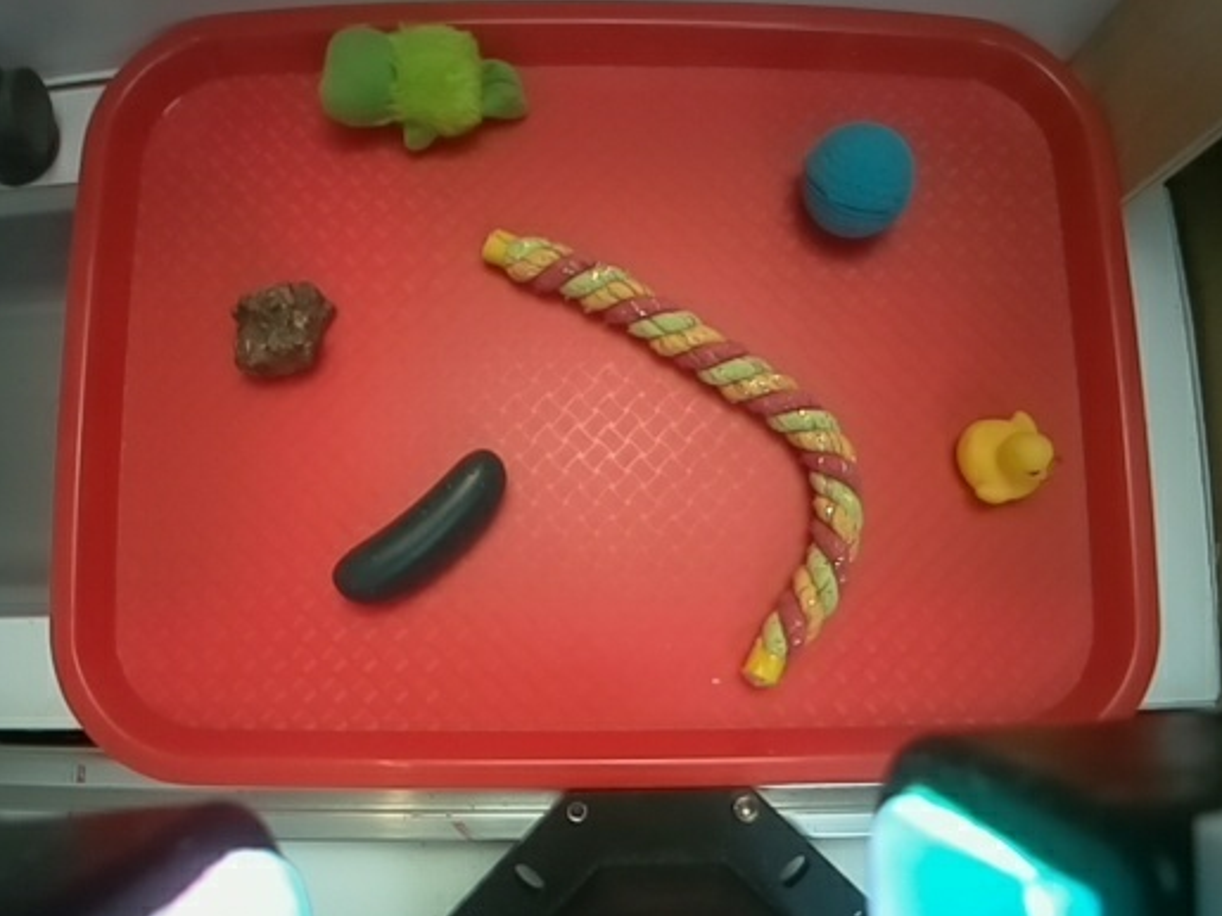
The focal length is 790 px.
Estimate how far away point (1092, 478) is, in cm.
29.4
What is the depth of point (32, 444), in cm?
29.8
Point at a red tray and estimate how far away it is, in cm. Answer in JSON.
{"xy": [589, 708], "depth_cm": 28.4}
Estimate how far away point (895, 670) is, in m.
0.288
